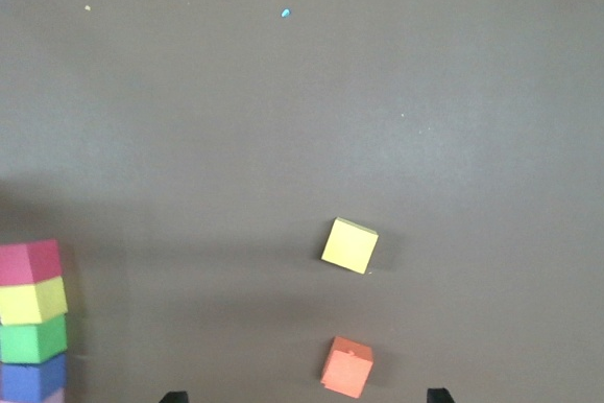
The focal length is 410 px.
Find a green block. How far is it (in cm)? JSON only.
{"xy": [33, 345], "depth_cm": 59.6}
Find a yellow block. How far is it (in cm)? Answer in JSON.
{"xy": [351, 243], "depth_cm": 56.0}
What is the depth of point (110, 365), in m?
0.668
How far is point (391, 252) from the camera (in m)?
0.618
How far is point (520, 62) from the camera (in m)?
0.569
